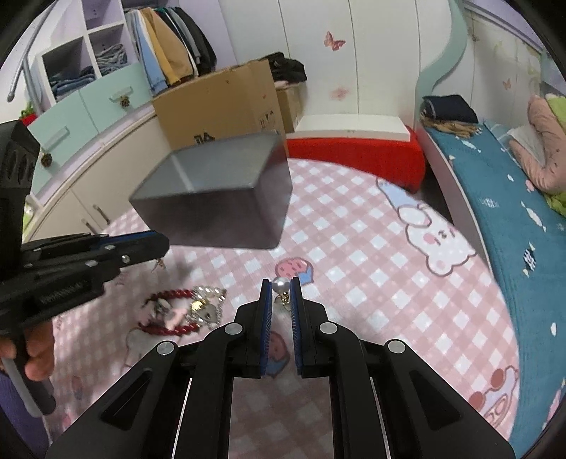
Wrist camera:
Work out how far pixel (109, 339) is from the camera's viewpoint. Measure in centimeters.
Its depth is about 15.2 centimeters.

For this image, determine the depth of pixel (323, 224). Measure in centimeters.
Its depth is about 19.8 centimeters.

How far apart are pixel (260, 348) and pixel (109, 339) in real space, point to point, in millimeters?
They're about 194 millimeters apart.

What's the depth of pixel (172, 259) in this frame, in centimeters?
Depth: 20.7 centimeters.

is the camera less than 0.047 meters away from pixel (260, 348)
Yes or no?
No.

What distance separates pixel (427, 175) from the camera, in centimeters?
Roughly 120.2 centimeters.

